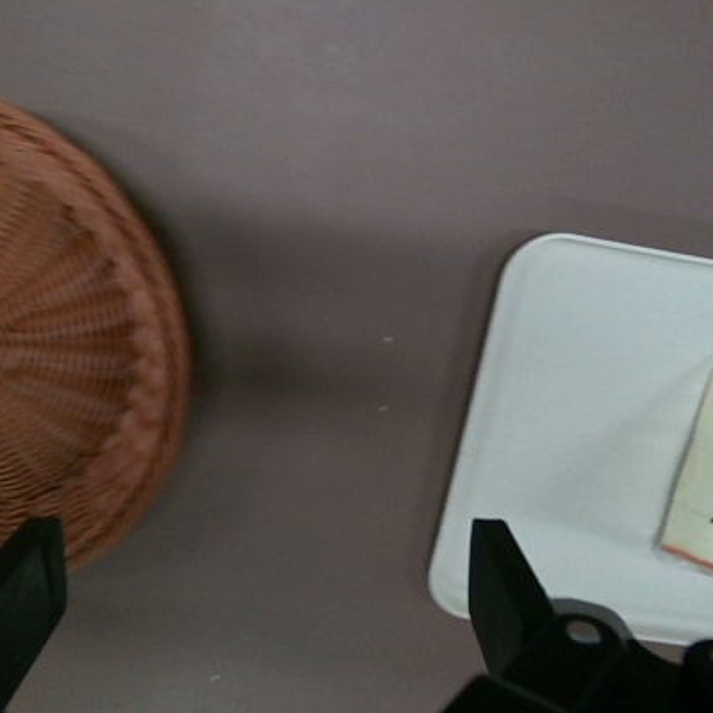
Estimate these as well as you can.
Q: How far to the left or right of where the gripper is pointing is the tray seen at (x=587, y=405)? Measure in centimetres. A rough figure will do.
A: right: 18
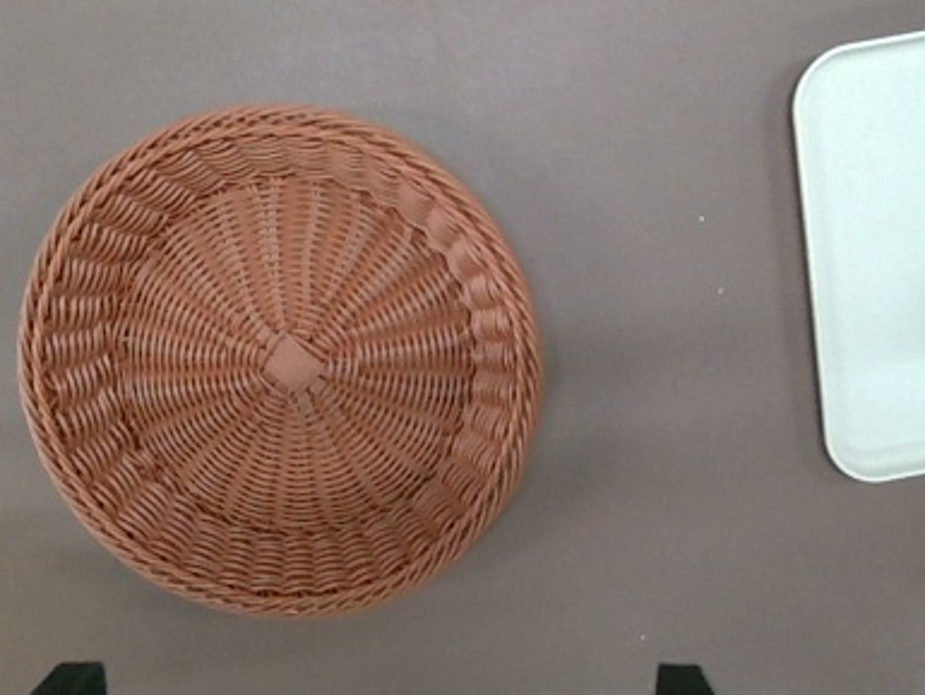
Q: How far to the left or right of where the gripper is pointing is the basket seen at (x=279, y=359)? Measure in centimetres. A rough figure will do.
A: left: 9
